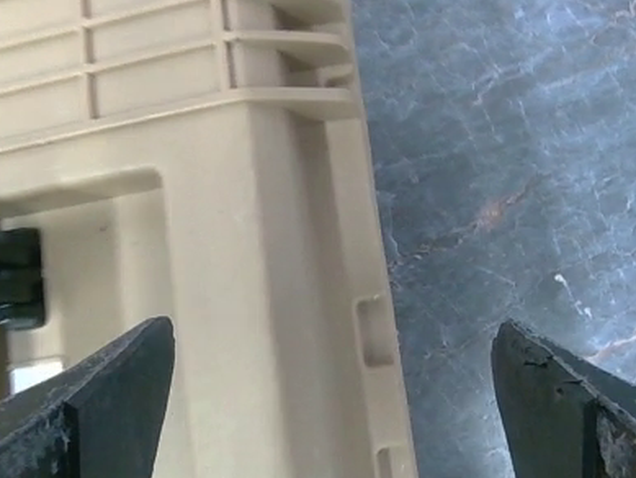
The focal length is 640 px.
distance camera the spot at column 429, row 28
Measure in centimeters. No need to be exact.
Roughly 42 centimeters.
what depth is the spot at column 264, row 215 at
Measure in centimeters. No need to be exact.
Roughly 19 centimeters.
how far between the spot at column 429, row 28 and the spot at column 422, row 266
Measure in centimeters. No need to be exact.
Roughly 16 centimeters.
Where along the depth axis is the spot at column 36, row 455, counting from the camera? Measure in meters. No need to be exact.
Roughly 0.08 meters.
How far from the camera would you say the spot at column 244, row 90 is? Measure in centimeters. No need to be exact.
Roughly 20 centimeters.
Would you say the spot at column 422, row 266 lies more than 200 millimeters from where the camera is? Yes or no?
Yes.
